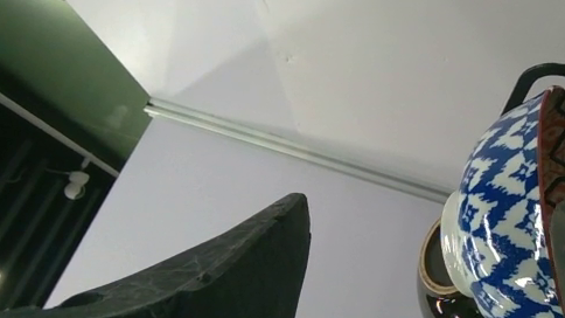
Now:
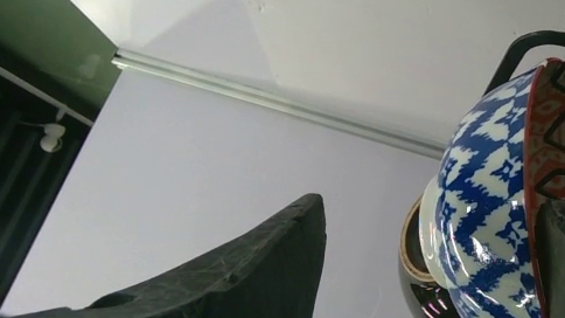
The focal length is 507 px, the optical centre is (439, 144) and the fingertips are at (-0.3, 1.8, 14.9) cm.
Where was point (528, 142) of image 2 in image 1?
[540, 148]
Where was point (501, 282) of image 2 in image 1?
[520, 268]
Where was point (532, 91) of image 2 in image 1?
[541, 112]
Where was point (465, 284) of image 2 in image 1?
[487, 275]
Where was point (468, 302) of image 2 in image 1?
[490, 291]
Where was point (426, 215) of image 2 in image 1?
[448, 225]
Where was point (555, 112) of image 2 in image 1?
[558, 137]
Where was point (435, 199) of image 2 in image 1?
[457, 205]
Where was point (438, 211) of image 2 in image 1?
[461, 214]
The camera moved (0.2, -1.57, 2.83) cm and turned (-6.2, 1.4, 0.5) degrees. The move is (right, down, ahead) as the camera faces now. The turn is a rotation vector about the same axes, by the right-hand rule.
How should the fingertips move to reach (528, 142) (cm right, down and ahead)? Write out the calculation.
In image 1: (540, 148)
Lens distortion: small
Corrected for the turn = (540, 148) rotated by (6.2, -1.4, -0.5) degrees = (527, 92)
Parallax in y = 92 - 142 = -50 px
Pixels from centre = 92 - 144 = -52 px
Depth = (focal length * move down - pixels from centre * move ahead) / parallax = (507 * (-1.57) - (-52) * 2.83) / (-50) = (-795.99 - (-147.16)) / (-50) = -648.83 / (-50) = 13.0 cm
Right of the camera = (x - centre x) * depth / focal length = (528 - 439) * 13.0 / 507 = 2.3 cm
Down from the camera = (y - centre y) * depth / focal length = (142 - 144) * 13.0 / 507 = -0.1 cm
Offset = (right, down, depth) - fingertips = (2.3, -0.1, 13.0) - (-0.3, 1.8, 14.9) = (2.6, -1.9, -1.9) cm
Would the fingertips close on that exact spot? no
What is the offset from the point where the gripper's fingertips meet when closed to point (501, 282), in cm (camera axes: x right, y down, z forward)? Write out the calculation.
In image 1: (520, 268)
Lens distortion: small
Corrected for the turn = (520, 268) rotated by (6.2, -1.4, -0.5) degrees = (507, 210)
Parallax in y = 210 - 282 = -72 px
Pixels from centre = 210 - 144 = 66 px
Depth = (focal length * move down - pixels from centre * move ahead) / parallax = (507 * (-1.57) - 66 * 2.83) / (-72) = (-795.99 - 186.78) / (-72) = -982.77 / (-72) = 13.6 cm
Right of the camera = (x - centre x) * depth / focal length = (501 - 439) * 13.6 / 507 = 1.7 cm
Down from the camera = (y - centre y) * depth / focal length = (282 - 144) * 13.6 / 507 = 3.7 cm
Offset = (right, down, depth) - fingertips = (1.7, 3.7, 13.6) - (-0.3, 1.8, 14.9) = (2.0, 1.9, -1.3) cm
Would the fingertips close on that exact spot? yes
